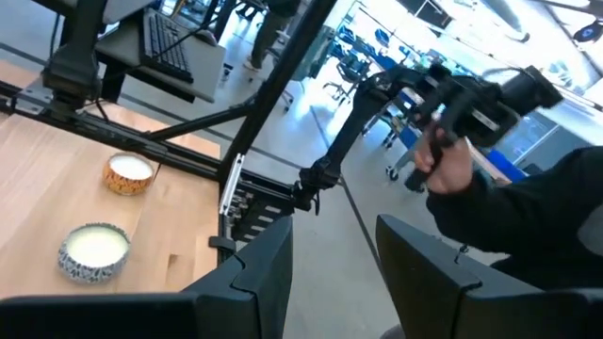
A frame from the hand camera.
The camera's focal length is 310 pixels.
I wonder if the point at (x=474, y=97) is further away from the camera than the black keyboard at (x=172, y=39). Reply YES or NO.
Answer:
NO
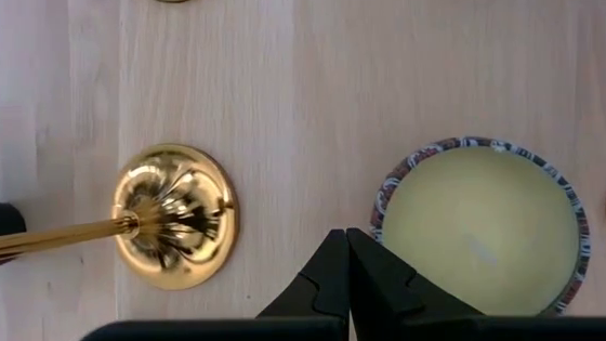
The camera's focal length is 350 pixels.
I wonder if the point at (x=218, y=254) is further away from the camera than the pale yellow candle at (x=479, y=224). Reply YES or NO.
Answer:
YES
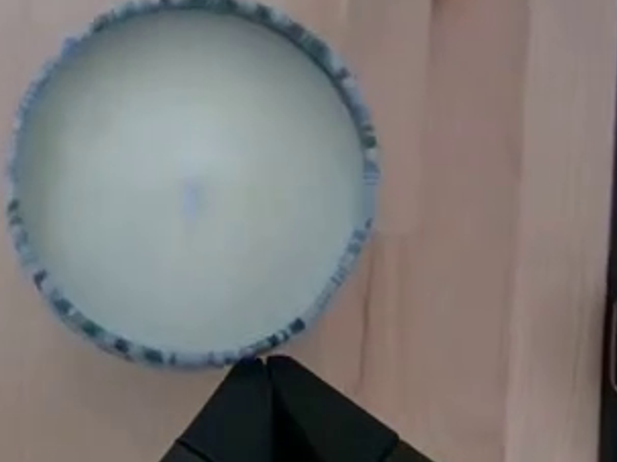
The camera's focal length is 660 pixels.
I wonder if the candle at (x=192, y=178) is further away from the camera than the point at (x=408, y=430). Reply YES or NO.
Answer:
NO
